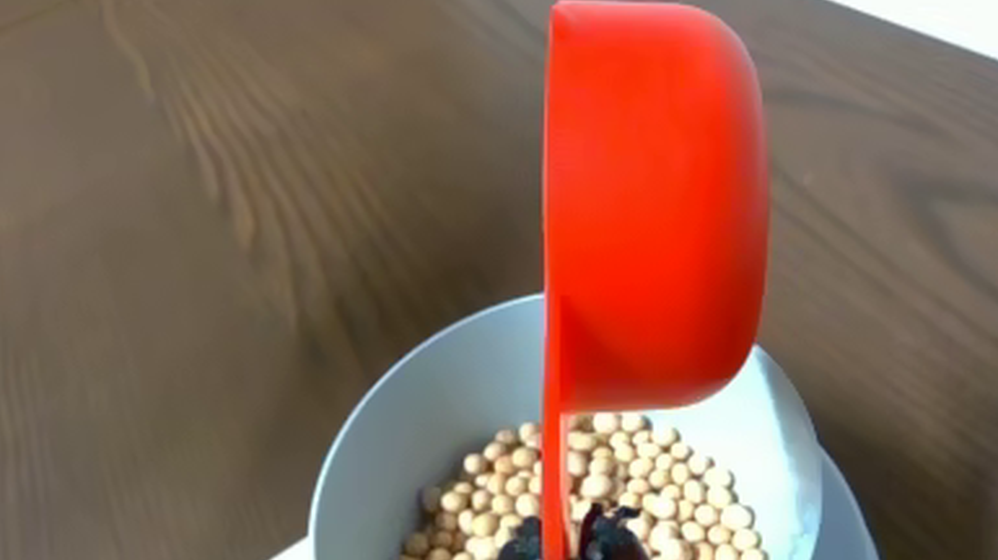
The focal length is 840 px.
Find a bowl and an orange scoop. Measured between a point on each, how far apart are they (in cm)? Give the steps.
Bowl: pixel (460, 392), depth ≈ 24.1 cm
Orange scoop: pixel (654, 146), depth ≈ 10.0 cm
Gap across the image ≈ 5.8 cm
Depth gap = 24.1 - 10.0 = 14.1 cm
Straight-line distance = sqrt(gap across the image^2 + depth gap^2) = sqrt(5.8^2 + 14.1^2) = 15.2 cm
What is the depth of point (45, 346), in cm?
41.3
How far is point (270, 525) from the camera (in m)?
0.309
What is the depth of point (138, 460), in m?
0.346
